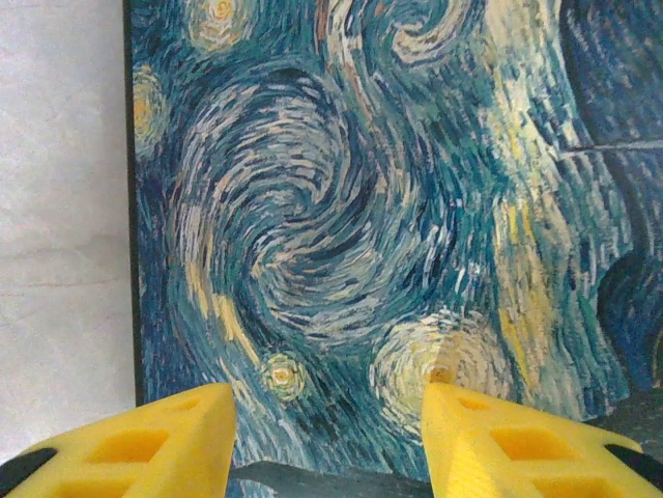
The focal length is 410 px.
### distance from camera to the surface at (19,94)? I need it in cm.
14.0 centimetres

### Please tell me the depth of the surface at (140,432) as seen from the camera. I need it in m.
0.070 metres

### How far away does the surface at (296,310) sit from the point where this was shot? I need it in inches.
4.5 inches

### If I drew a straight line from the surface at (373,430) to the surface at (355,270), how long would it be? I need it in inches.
1.7 inches

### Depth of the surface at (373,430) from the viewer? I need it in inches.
4.2 inches

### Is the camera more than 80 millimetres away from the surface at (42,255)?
yep

